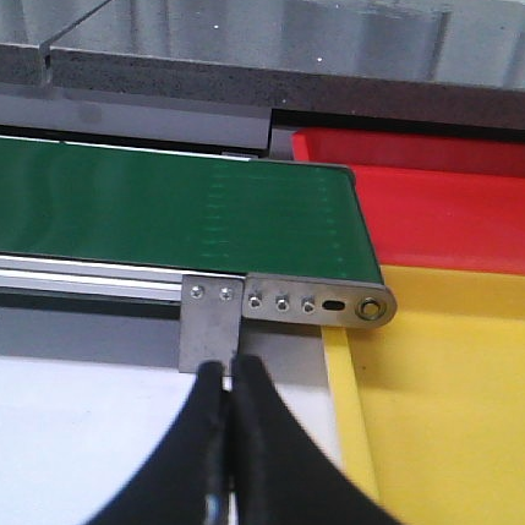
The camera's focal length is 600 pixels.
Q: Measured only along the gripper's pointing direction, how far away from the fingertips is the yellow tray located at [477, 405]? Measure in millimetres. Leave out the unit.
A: 191
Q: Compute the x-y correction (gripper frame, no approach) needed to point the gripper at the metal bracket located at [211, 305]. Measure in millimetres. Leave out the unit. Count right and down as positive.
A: (-12, 76)
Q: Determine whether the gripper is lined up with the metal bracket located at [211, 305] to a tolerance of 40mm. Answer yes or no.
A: No
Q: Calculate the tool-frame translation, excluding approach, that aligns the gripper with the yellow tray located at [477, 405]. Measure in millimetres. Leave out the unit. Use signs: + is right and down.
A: (138, 135)
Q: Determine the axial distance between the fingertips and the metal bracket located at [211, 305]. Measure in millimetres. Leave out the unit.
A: 195
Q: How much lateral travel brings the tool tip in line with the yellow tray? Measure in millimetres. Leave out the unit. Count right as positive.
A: 138
